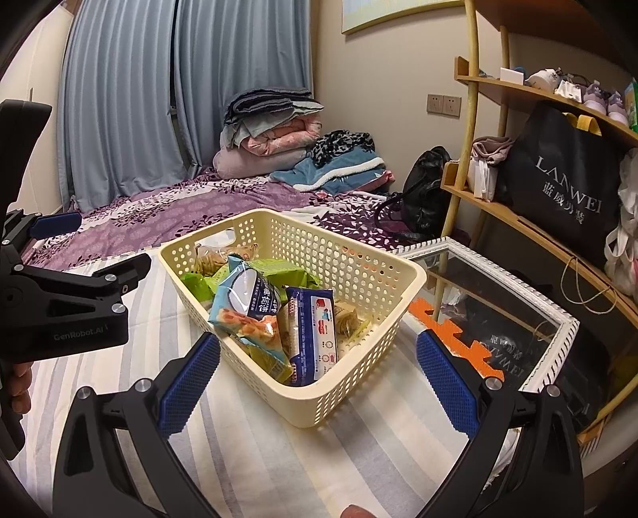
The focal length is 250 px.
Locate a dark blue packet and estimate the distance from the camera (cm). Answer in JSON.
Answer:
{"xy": [311, 335], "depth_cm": 22.8}

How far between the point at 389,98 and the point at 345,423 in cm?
128.3

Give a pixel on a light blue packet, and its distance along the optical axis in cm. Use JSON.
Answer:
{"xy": [243, 307], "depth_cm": 20.2}

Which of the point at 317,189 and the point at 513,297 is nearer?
the point at 513,297

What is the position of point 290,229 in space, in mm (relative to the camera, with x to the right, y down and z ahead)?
(-41, -48, 359)

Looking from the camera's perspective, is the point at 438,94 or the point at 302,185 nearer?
the point at 438,94

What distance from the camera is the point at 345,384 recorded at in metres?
0.202

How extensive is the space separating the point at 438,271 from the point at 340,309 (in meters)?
0.281

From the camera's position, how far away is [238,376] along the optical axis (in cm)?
23.9

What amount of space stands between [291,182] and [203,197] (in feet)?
1.457

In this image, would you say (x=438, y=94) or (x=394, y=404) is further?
(x=438, y=94)

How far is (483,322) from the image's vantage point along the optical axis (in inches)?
12.38

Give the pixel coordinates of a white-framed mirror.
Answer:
[558,331]

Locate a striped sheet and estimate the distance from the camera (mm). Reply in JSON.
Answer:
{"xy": [279, 458], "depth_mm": 164}

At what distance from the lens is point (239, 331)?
0.175 meters

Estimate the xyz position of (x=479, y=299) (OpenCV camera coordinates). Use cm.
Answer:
(28.8, 6.7, 36.8)

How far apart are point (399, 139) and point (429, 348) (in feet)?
3.838

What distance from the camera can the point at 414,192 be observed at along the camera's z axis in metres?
0.756

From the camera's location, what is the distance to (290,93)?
1.111m

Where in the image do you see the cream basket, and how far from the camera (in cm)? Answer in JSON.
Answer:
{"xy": [359, 275], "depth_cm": 29.7}

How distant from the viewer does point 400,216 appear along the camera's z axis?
0.835 m

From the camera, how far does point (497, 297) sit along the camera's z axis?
369 mm
